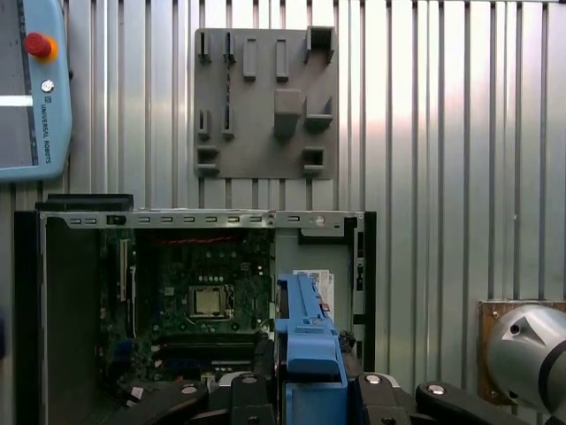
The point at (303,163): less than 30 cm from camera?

Nope.

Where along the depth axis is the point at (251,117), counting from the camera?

0.507 m.

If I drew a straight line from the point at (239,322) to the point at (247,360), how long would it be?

0.054 m.

